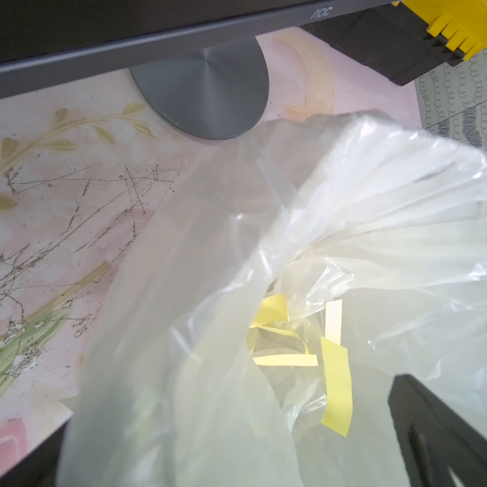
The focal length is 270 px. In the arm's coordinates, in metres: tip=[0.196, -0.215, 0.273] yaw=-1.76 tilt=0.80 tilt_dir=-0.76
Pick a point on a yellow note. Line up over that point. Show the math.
Yellow note: at (336, 418)
Going straight down, the gripper lands at: (157, 322)
Error right in the image ~ 0.117 m
Error up in the image ~ -0.061 m
Image right, in the arm's axes = (cos(yaw), sin(yaw)) = (cos(-1.76), sin(-1.76)) = (-0.188, -0.982)
Image up, in the arm's axes = (-sin(yaw), cos(yaw)) = (0.982, -0.188)
Move = error right * image right + error up * image up = 0.117 * (-0.188, -0.982) + (-0.061) * (0.982, -0.188) = (-0.082, -0.103) m
Goal = tip + move = (0.196, -0.215) + (-0.082, -0.103) = (0.114, -0.318) m
Distance to move = sqrt((-0.082)**2 + (-0.103)**2) = 0.132 m
Lined up to begin with (within 0.02 m)? 0.132 >= 0.02, so no
